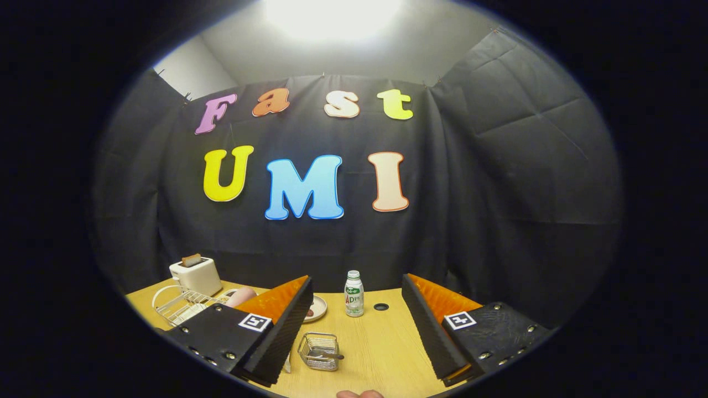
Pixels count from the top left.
**Where along the depth axis is the bottle at pixel 354,294, counting from the camera? A rough figure will do. Tell me briefly.**
Depth: 478 mm.

**what depth is the spot at pixel 324,103 at
A rough figure will do. Tell me briefly.**
Roughly 766 mm from the viewpoint.

**How far is the spot at pixel 279,251 from where the picture was taken? A rough figure will do. Tell me briefly.**
Somewhere near 702 mm.

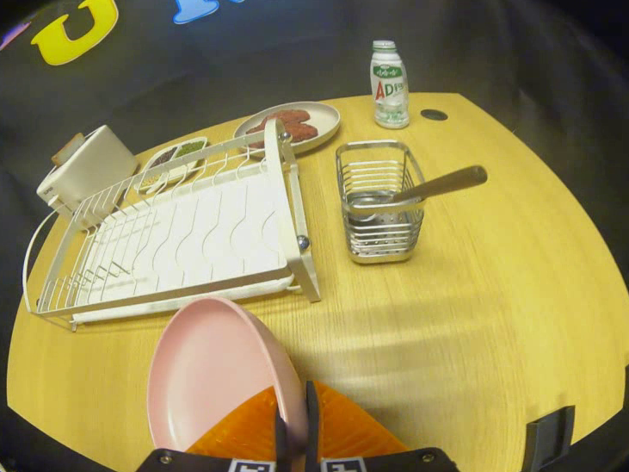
**Where along the depth axis is the plate at pixel 211,367, counting from the camera? A rough figure will do. Tell me briefly.**
Depth: 187 mm.

**what depth is the rack at pixel 171,228 at
A rough figure will do. Tell me briefly.**
Roughly 389 mm from the viewpoint.

**How far is the table at pixel 499,298 from where the picture was taken? A rough figure will do. Tell me briefly.**
Somewhere near 234 mm.

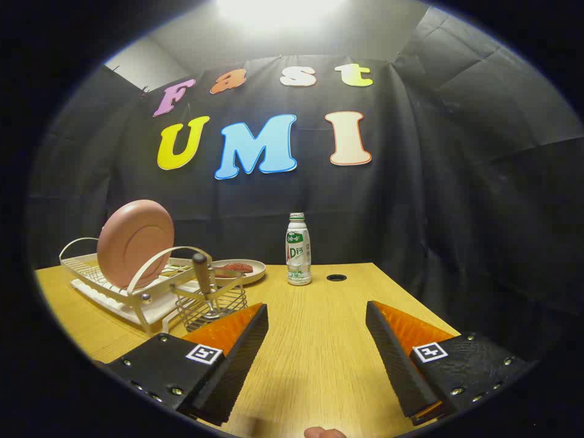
**Where along the depth axis is the bare counter at pixel 313,358, counting from the camera? A rough figure will do. Tell me briefly.**
Depth: 176 mm.

**what depth is the spot at pixel 412,301 at
A rough figure will do. Tell me briefly.**
Roughly 291 mm from the viewpoint.

**How far is the spot at pixel 384,263 from where the picture was taken? A rough figure will do. Tell me briefly.**
Somewhere near 673 mm.

